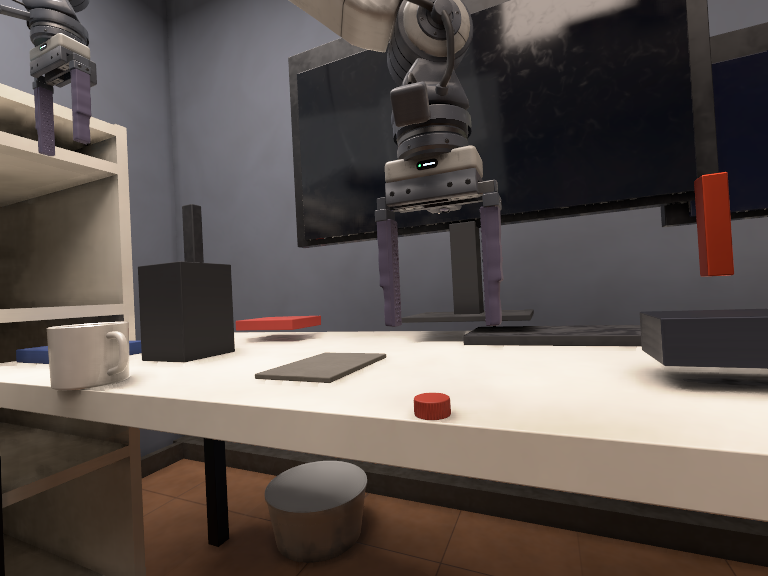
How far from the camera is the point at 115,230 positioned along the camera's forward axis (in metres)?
1.072

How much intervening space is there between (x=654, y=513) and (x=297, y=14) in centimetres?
253.1

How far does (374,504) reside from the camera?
4.980 ft

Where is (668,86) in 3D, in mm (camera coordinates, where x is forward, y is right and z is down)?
(707, 539, -382)

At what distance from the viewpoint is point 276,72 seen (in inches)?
74.25

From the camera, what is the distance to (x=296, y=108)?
1.066 metres

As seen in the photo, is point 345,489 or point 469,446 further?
point 345,489

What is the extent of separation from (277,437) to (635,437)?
0.327 metres

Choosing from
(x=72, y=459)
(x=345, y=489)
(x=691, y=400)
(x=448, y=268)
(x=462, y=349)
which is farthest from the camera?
(x=448, y=268)

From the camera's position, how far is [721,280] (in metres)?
1.186

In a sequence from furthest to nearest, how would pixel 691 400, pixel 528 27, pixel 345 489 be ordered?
pixel 345 489
pixel 528 27
pixel 691 400

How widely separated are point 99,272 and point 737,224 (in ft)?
6.415

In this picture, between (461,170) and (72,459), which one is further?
(72,459)

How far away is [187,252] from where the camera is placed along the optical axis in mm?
1259

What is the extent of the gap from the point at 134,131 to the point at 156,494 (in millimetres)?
1823

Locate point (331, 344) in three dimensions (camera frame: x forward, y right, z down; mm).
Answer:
(892, -125, 135)

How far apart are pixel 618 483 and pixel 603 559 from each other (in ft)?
4.030

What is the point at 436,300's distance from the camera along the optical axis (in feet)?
5.123

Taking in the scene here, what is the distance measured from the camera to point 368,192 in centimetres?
96.3

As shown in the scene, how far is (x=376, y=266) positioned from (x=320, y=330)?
42.3 cm

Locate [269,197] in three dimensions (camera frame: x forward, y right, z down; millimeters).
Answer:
(1911, -586, -463)

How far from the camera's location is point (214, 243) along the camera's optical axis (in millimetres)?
2068

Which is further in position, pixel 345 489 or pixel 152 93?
pixel 152 93
